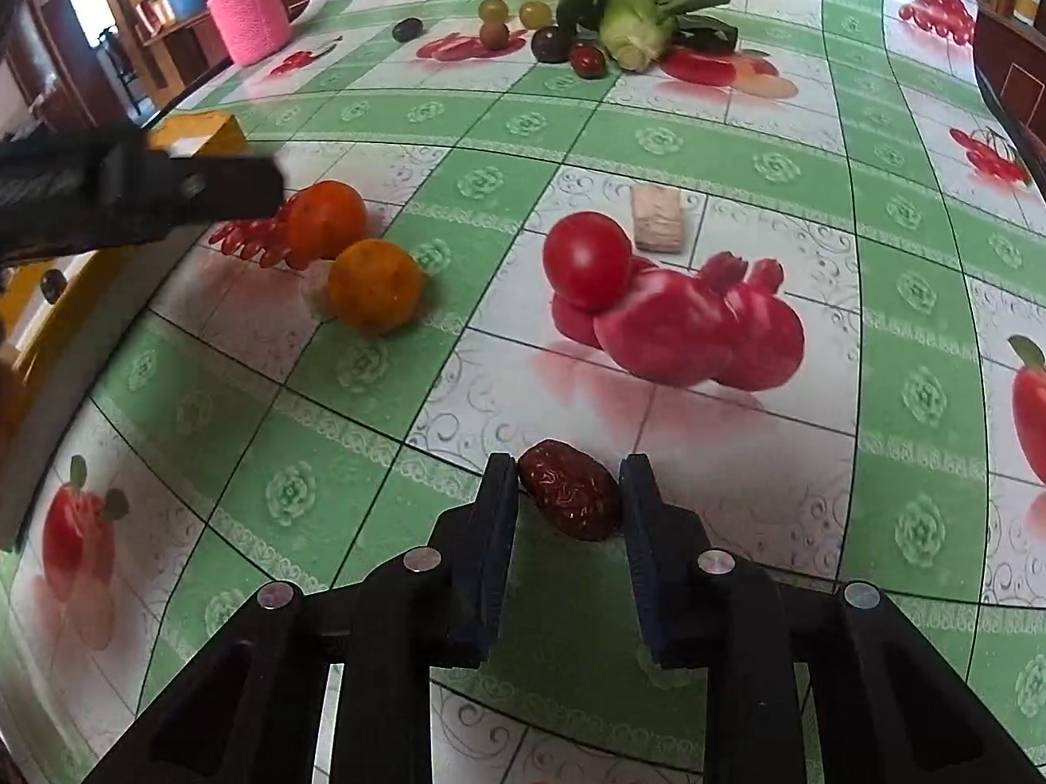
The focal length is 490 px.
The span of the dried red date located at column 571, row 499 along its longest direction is 0.030 meters.
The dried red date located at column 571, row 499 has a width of 0.020 meters.
